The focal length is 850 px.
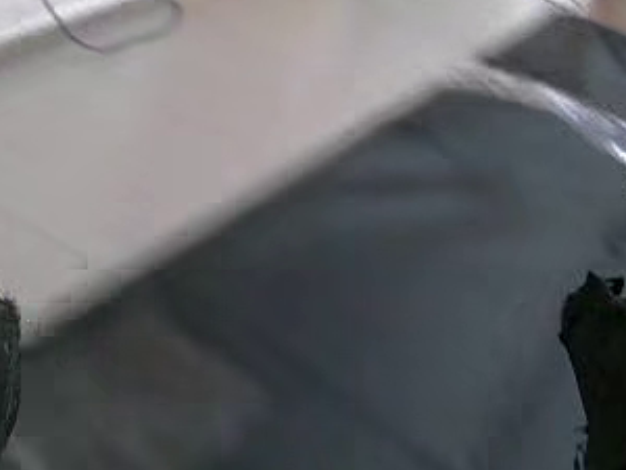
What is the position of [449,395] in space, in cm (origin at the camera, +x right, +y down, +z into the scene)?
(4.8, 5.7, 31.0)

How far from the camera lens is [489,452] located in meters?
0.293

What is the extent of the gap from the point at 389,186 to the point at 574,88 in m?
0.225

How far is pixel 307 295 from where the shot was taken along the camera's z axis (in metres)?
0.332

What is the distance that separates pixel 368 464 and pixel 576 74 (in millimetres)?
415

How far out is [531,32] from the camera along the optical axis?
0.657 meters

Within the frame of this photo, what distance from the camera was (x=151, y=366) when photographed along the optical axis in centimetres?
27.9

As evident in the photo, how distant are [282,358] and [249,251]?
60 millimetres

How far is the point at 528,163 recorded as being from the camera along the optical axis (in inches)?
18.60

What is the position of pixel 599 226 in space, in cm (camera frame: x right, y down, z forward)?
(14.1, -0.4, 44.0)

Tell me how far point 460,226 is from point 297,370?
139 millimetres

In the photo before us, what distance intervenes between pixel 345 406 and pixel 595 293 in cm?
19.5

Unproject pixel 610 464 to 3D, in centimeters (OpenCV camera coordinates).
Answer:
(3.2, 2.5, 9.6)

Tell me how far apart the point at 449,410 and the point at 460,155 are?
189 millimetres

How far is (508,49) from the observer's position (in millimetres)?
612

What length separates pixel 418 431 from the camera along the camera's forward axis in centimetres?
29.1

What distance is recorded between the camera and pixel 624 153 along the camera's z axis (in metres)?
0.517

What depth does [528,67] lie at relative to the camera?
23.17 inches
